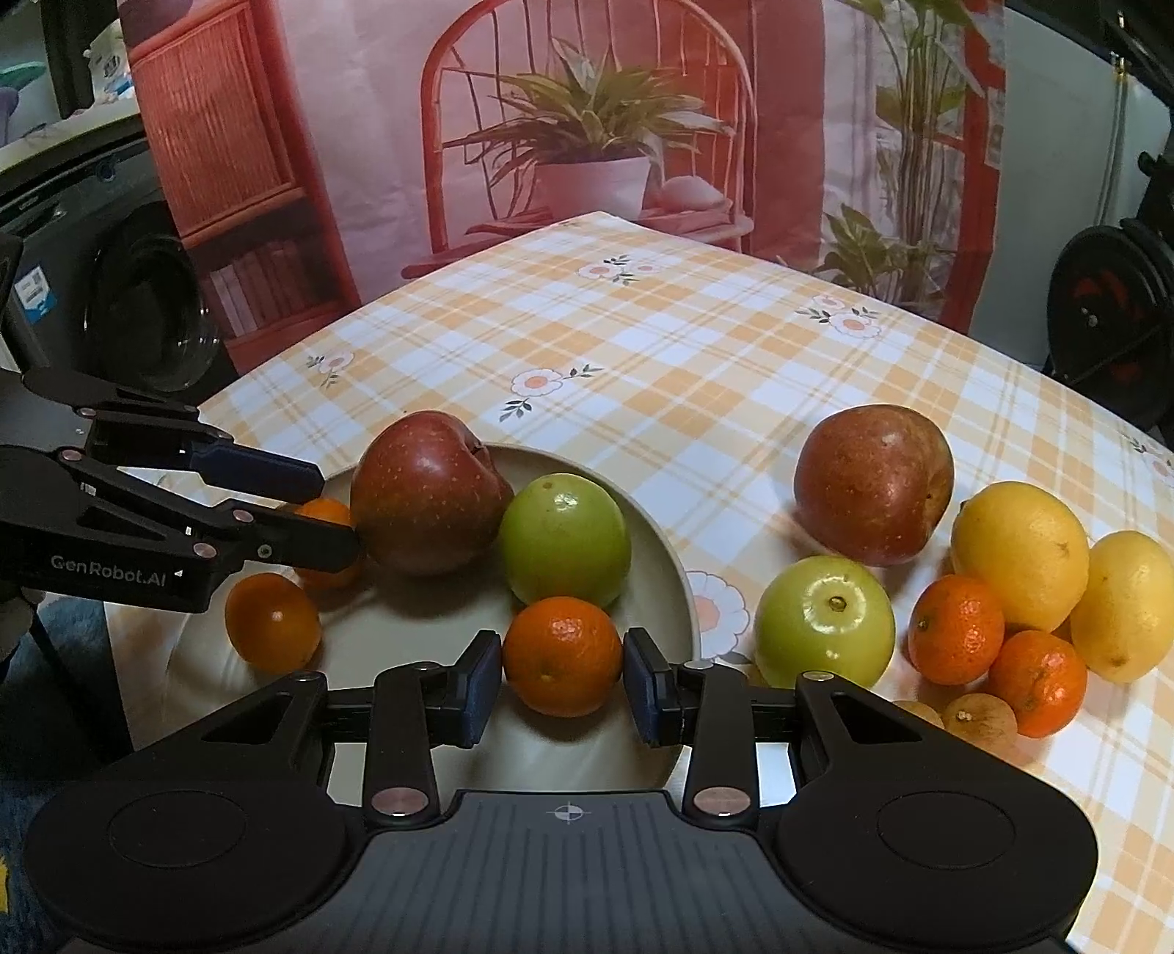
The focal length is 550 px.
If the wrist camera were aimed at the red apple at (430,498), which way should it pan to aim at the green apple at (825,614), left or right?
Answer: Right.
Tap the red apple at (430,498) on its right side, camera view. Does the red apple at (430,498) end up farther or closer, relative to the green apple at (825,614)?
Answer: Farther.
